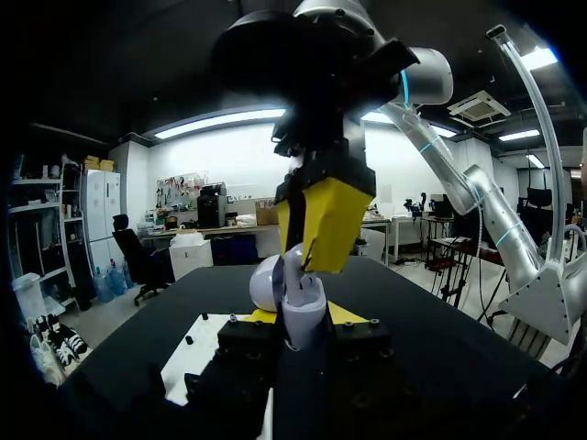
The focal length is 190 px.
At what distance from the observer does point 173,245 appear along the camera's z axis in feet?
6.011

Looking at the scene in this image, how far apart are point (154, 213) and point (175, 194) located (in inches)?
22.91

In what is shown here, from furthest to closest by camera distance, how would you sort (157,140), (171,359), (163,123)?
(157,140) → (163,123) → (171,359)

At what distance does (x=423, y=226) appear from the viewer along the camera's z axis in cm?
317.9

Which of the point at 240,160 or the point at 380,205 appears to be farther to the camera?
the point at 240,160

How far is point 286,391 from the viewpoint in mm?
168

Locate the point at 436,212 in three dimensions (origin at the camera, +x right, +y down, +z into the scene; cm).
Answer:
(185.6, -27.0, 233.3)

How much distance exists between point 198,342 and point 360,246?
2.847m

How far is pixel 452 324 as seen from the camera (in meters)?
0.240

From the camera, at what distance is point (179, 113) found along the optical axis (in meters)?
2.343

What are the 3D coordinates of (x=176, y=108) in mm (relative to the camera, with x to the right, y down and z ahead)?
(-2276, -2137, 2292)

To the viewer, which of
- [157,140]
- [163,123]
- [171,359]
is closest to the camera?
[171,359]

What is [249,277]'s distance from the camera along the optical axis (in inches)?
22.39

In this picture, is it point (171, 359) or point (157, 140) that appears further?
point (157, 140)

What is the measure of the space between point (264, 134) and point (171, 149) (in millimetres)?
1907

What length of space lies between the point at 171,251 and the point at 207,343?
2.087 meters

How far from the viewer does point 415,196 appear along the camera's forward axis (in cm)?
322.1

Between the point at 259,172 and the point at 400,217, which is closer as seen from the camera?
the point at 400,217

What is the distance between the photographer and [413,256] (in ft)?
10.214

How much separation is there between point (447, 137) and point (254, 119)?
13.328ft

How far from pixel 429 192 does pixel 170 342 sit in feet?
13.555

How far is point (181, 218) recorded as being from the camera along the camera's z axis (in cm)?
291.5

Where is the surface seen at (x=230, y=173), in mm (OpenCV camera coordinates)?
(-1275, -957, 2962)
